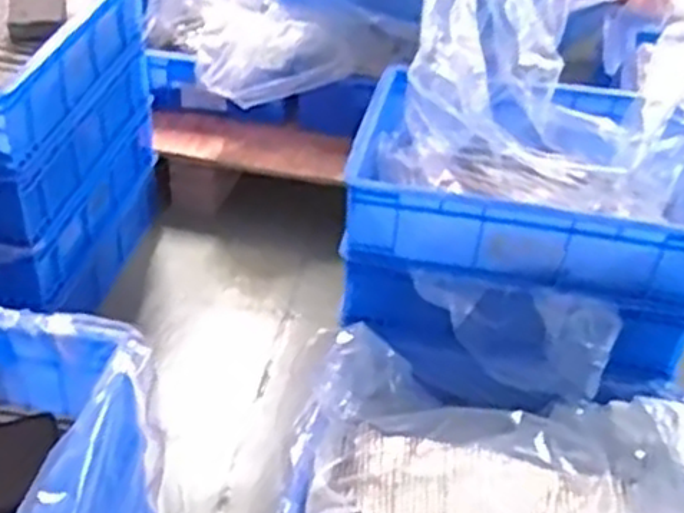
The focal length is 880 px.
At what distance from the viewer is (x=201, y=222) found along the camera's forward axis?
4.917ft

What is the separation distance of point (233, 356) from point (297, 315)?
0.113m

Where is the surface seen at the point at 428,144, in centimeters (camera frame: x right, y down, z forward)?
(9.9, -13.3, 106.7)

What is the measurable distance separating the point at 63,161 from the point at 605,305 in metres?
0.672

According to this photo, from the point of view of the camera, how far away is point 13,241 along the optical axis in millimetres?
1037

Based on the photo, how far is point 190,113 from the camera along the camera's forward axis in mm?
1501

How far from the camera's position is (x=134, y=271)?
1.337 m

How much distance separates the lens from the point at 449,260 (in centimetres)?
101.9

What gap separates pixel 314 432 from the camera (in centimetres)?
97.7

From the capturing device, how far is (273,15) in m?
1.413

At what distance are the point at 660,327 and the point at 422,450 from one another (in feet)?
0.994

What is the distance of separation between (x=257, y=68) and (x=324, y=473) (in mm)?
685

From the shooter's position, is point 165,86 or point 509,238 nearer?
point 509,238

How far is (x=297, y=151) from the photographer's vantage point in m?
1.387

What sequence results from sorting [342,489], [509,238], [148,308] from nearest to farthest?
[342,489] → [509,238] → [148,308]

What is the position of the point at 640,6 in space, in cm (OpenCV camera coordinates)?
(60.1, -50.9, 187.1)

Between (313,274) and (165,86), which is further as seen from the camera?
(165,86)

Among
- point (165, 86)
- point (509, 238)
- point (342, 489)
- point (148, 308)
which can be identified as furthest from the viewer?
point (165, 86)

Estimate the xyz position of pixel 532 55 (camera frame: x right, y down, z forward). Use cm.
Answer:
(21.6, -23.2, 104.7)

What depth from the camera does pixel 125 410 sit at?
59.0 centimetres

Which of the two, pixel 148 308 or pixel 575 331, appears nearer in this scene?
pixel 575 331

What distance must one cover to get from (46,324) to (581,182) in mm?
656

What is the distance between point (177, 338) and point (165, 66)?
48.9cm
